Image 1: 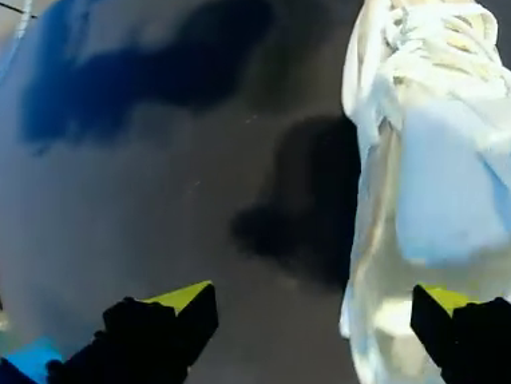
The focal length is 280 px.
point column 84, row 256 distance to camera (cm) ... 30.1
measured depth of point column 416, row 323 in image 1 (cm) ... 8.6
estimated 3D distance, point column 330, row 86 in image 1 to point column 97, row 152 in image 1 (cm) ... 25.0
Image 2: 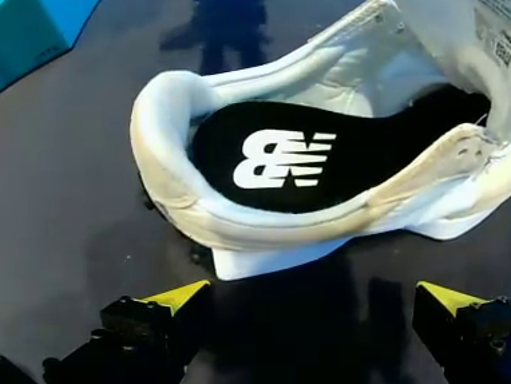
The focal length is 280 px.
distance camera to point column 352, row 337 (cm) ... 15.6
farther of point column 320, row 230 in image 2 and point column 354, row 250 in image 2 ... point column 354, row 250 in image 2
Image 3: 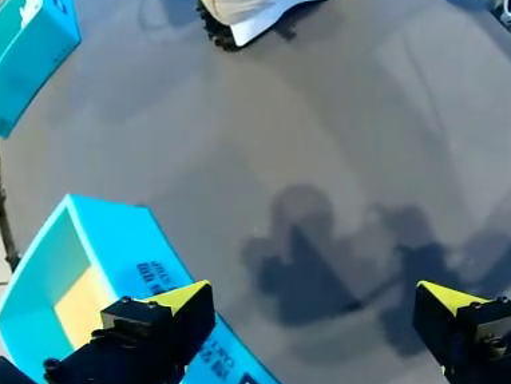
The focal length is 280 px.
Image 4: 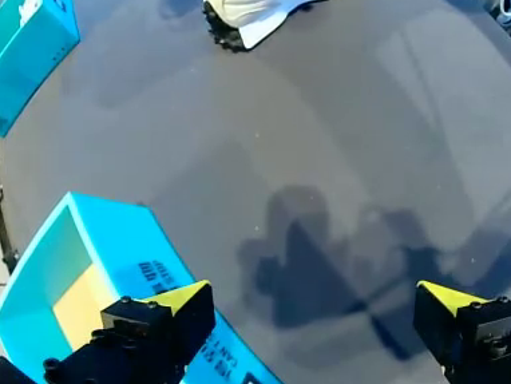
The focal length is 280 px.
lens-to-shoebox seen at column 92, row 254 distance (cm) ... 20.7
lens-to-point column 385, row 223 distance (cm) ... 30.0
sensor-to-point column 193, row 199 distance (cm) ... 34.7
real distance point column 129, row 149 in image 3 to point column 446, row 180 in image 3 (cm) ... 42.9
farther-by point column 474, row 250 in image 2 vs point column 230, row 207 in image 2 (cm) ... 6.1
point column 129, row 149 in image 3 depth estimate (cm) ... 37.9
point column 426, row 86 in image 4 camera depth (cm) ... 31.0
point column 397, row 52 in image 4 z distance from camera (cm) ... 32.3
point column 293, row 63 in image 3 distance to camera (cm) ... 34.6
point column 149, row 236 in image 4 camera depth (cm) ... 31.2
